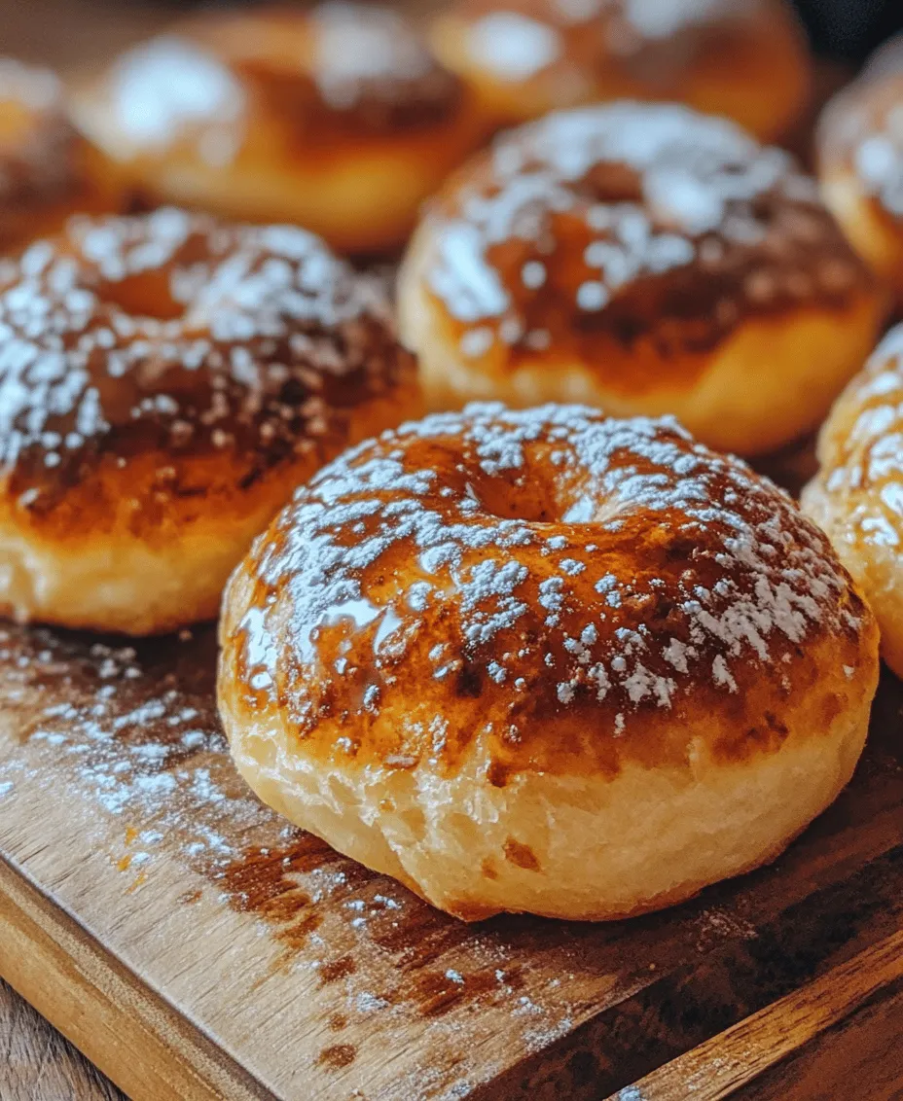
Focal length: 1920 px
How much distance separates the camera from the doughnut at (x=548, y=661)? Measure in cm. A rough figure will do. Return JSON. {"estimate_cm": 25}
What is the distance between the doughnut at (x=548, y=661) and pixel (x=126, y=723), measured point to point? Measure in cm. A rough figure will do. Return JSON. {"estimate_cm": 7}
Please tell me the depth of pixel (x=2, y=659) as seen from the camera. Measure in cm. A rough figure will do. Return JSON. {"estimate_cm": 31}
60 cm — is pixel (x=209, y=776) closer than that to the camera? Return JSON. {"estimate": true}
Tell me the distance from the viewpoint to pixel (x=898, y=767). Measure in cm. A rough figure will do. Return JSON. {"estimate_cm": 28}
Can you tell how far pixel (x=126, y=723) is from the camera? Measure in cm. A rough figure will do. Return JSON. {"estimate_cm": 29}
